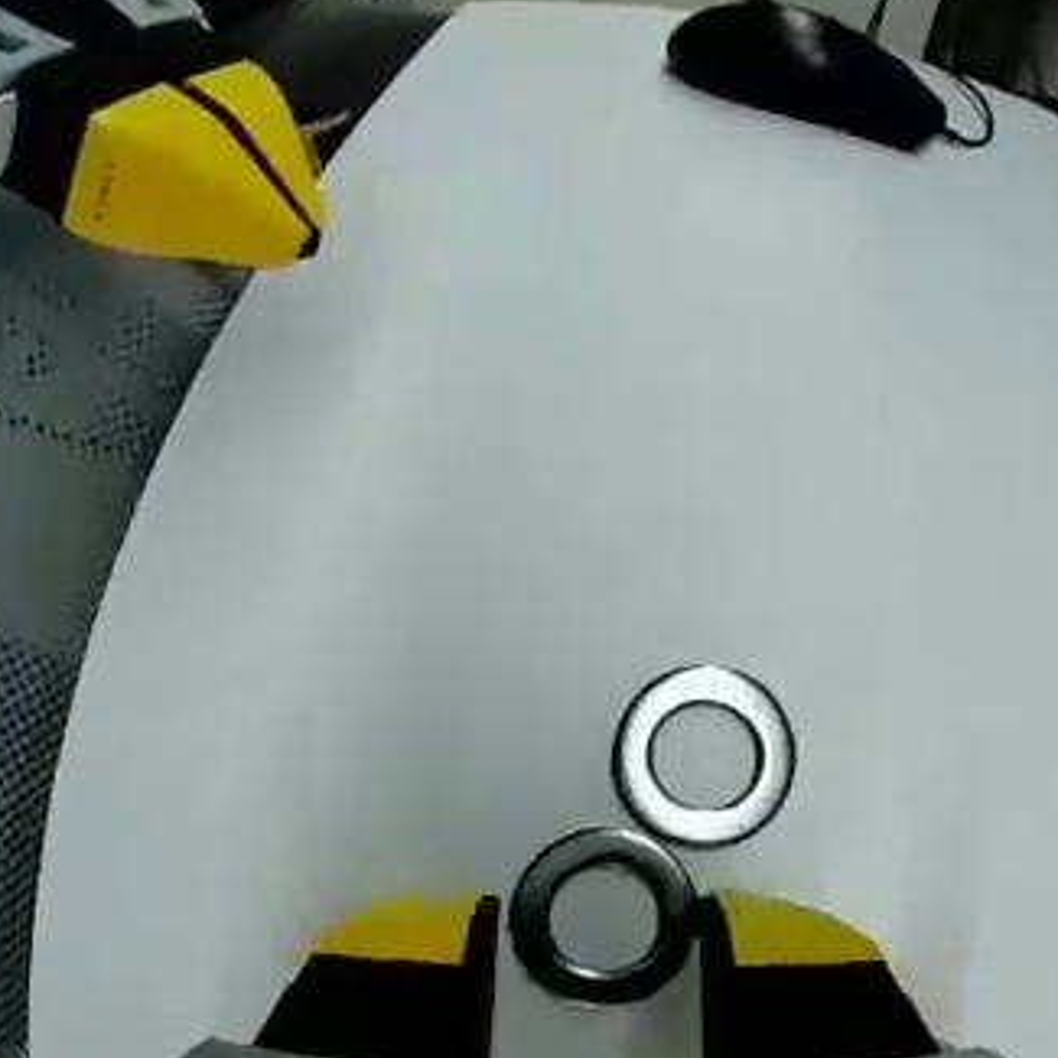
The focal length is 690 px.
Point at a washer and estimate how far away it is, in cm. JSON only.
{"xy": [734, 691], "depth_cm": 13.6}
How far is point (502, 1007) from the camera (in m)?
0.117
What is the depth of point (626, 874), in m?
0.125
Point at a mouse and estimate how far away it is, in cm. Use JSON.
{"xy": [769, 56], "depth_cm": 19.3}
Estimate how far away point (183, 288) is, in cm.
17.4
